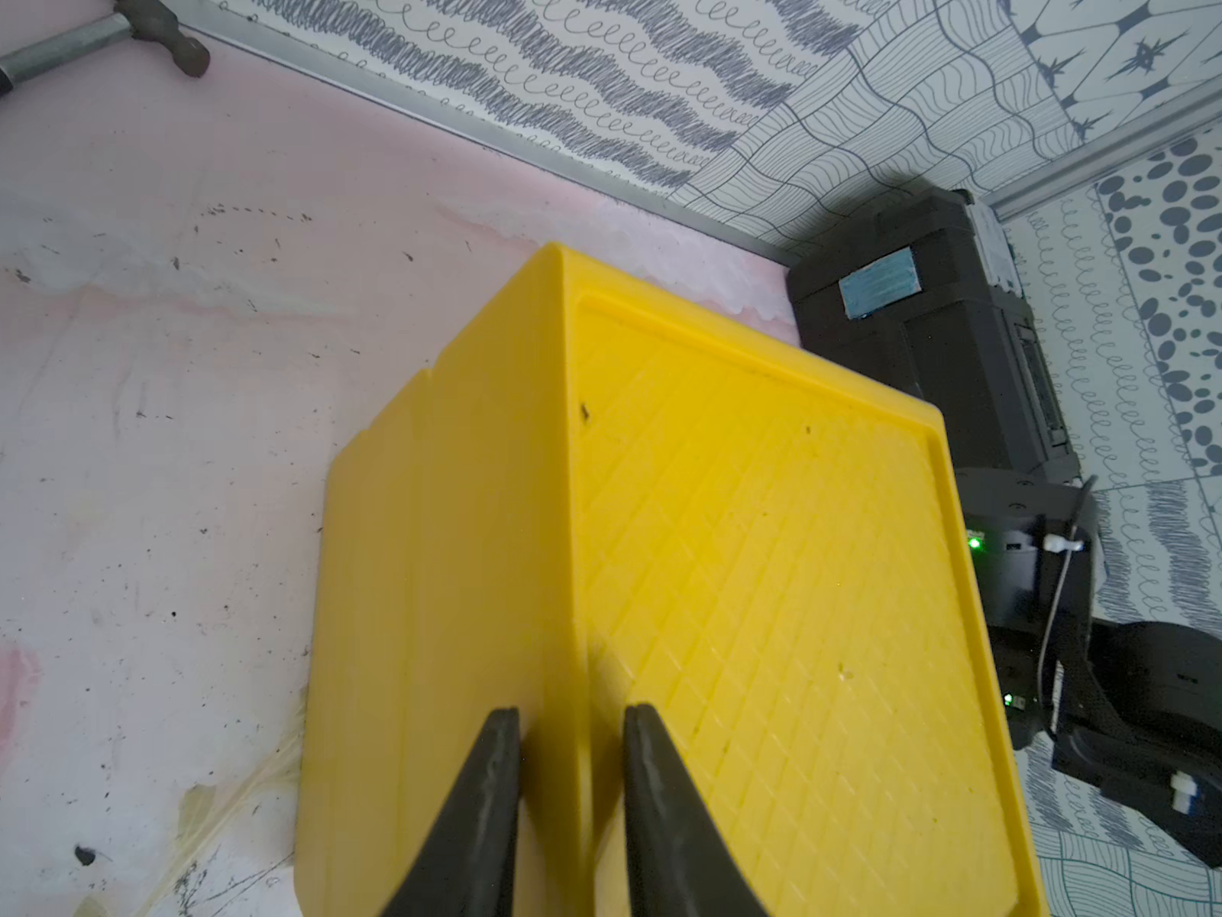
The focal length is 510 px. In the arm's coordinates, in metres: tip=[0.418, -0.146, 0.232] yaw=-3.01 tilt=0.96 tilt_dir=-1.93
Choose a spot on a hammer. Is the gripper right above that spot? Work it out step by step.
Hammer: at (6, 75)
Where the gripper would land: (573, 741)
Gap right in the picture ≈ -0.181 m
Gap up in the picture ≈ 0.246 m
Picture right, in the arm's axes = (cos(yaw), sin(yaw)) = (cos(-3.01), sin(-3.01)) = (-0.991, -0.131)
Picture up, in the arm's axes = (-sin(yaw), cos(yaw)) = (0.131, -0.991)
Move = gap right × picture right + gap up × picture up = -0.181 × (-0.991, -0.131) + 0.246 × (0.131, -0.991) = (0.212, -0.220) m
New position = tip + move = (0.418, -0.146) + (0.212, -0.220) = (0.630, -0.366) m
Distance to move = √(0.212² + (-0.220)²) = 0.306 m
Lined up (within 0.02 m)? 0.306 ≥ 0.02, so no
